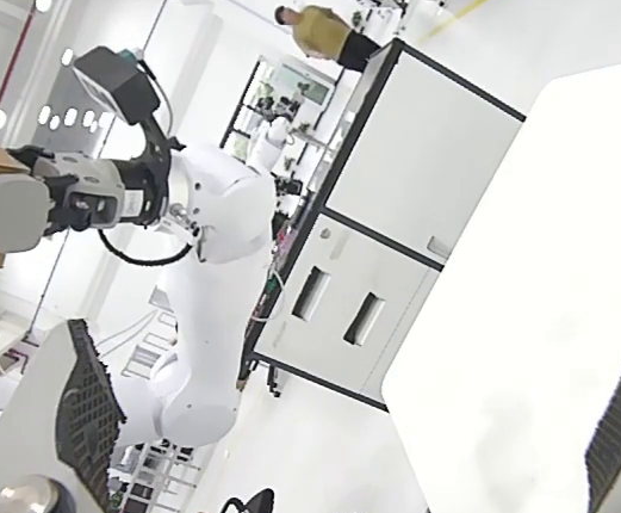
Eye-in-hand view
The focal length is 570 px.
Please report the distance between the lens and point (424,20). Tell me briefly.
The estimated depth of point (424,20) from the camera is 5.737 metres.
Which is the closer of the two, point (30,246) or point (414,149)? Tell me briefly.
For point (30,246) versus point (414,149), closer to the camera is point (30,246).
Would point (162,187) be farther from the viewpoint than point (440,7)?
Nope
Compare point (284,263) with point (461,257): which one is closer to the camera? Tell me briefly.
Looking at point (284,263) and point (461,257), what sits nearer the lens is point (461,257).
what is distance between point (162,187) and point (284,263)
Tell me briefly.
The actual distance between point (162,187) and point (284,263) is close to 0.738 metres.
